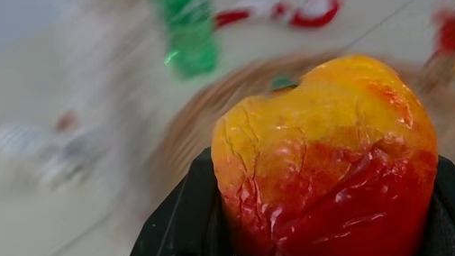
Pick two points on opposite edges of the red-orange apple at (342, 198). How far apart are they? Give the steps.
Real size: about 4.0 cm
Edge pixels: (222, 198), (430, 198)
Apparent size = 430 - 222 = 208 px
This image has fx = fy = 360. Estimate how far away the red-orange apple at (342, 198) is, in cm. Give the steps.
Depth = focal length * real size / apparent size = 360 * 4.0 / 208 = 6.9 cm
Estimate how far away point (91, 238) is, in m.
0.274
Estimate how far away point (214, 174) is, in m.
0.074
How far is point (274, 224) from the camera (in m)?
0.065
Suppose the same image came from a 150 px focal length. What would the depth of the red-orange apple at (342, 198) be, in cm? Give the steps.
Depth = focal length * real size / apparent size = 150 * 4.0 / 208 = 2.9 cm
